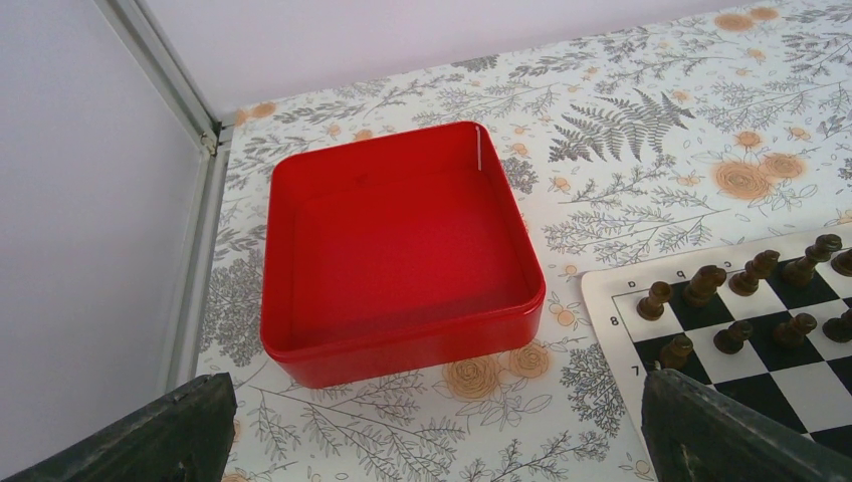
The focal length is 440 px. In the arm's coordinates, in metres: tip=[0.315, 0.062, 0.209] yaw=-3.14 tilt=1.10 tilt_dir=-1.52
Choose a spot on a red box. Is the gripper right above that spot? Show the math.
Red box: pixel (402, 251)
Where the gripper would land: below the image
Gap right in the image ~ -0.048 m
Gap up in the image ~ 0.183 m
Image right, in the arm's axes = (cos(yaw), sin(yaw)) = (cos(-3.14), sin(-3.14)) = (-1.000, -0.002)
Image up, in the arm's axes = (-sin(yaw), cos(yaw)) = (0.002, -1.000)
Move = gap right * image right + gap up * image up = -0.048 * (-1.000, -0.002) + 0.183 * (0.002, -1.000) = (0.048, -0.183) m
Target = tip + move = (0.315, 0.062) + (0.048, -0.183) = (0.363, -0.121) m
Length of the move = sqrt(0.048**2 + (-0.183)**2) = 0.189 m
Lined up (within 0.02 m)? 0.189 >= 0.02, so no
